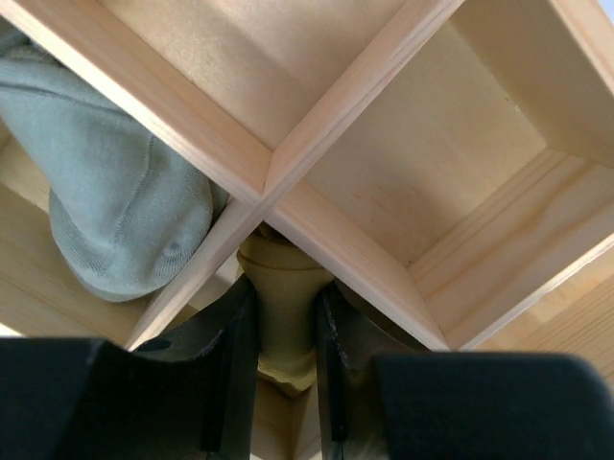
**Tell me the distance from the camera to the wooden tray at column 317, row 144. (Unit: millimetres)**
About 95 mm from the camera.

**Say which is nearer to the lens: the rolled mustard-yellow sock at column 280, row 264 or the spot at pixel column 271, row 402.**
The closer one is the rolled mustard-yellow sock at column 280, row 264.

**Could you estimate how far the spot at pixel column 346, row 258 is from the camera (millimetres)?**
Its depth is about 118 mm.

**Which is nearer to the camera, would you say: the spot at pixel column 498, row 239 or the light grey sock at column 106, row 201?**
The light grey sock at column 106, row 201, by the look of it.

**What's the range from the camera to the spot at pixel column 112, row 21 (millimetres)?**
Its depth is about 116 mm.

**I'd like the distance from the camera to the spot at pixel column 248, row 37. (Unit: millimetres)**
The spot at pixel column 248, row 37 sits about 126 mm away.

**From this vantage point, how far off is the spot at pixel column 195, row 104 (millimetres)?**
Estimated at 118 mm.

**Check: the spot at pixel column 187, row 18 nearer than 60 mm to camera? (Y/N)**
N.

